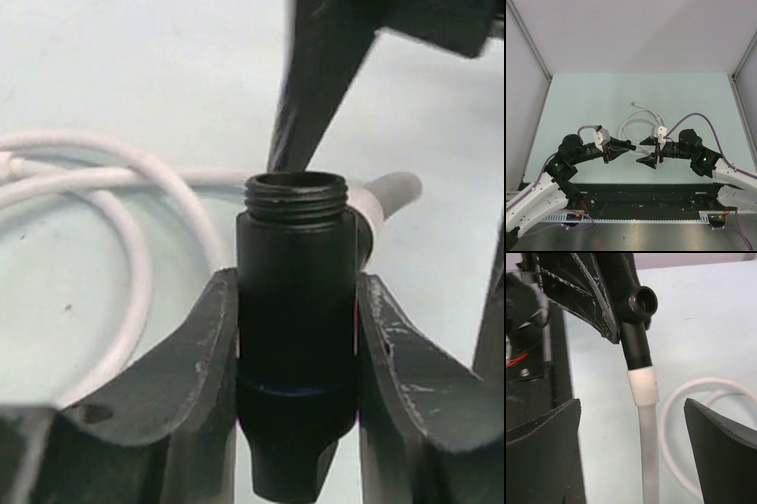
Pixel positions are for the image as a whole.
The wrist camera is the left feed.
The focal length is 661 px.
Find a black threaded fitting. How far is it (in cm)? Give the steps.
Pixel: (295, 319)
Opposite edges: (304, 172), (304, 503)
Span in pixels = 503 - 172 = 331 px
True span ~ 6.7 cm
Depth = focal length * true span / span in pixels = 661 * 6.7 / 331 = 13.4 cm
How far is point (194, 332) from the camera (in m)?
0.113
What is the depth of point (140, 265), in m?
0.423
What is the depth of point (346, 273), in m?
0.134
